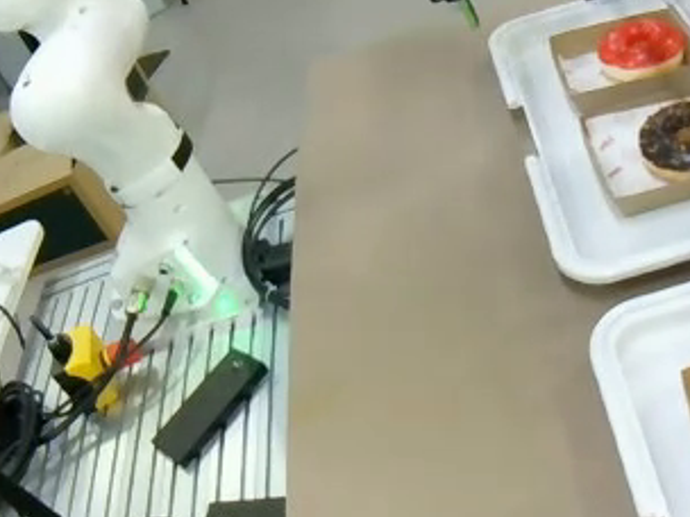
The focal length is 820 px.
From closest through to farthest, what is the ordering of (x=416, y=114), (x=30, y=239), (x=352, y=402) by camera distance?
(x=352, y=402) → (x=416, y=114) → (x=30, y=239)

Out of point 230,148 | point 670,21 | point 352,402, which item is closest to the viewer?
point 352,402

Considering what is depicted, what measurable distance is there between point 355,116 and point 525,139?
238mm

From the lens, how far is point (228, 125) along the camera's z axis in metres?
2.95

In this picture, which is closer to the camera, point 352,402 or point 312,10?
point 352,402

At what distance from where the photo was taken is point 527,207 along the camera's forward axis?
29.50 inches

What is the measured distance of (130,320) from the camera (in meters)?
1.02

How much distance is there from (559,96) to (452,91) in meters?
0.14

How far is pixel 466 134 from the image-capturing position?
2.837ft

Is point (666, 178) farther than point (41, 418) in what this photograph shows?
No

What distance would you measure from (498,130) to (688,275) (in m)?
0.30

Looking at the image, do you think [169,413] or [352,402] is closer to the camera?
[352,402]

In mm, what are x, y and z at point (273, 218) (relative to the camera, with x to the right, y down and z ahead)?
(-96, -53, 1102)

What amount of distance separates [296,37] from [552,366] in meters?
2.88

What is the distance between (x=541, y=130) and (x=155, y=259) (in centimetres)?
50.2

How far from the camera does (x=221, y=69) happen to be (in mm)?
3346

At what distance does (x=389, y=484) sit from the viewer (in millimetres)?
598

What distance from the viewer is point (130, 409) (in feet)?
3.25

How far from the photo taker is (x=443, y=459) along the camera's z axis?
59.4 centimetres

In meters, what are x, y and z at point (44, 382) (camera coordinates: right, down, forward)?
(-0.421, 0.161, 1.086)

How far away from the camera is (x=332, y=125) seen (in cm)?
98.5

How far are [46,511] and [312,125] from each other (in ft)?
1.77

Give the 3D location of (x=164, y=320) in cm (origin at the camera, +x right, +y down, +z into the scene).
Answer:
(-22.8, 7.5, 102.1)
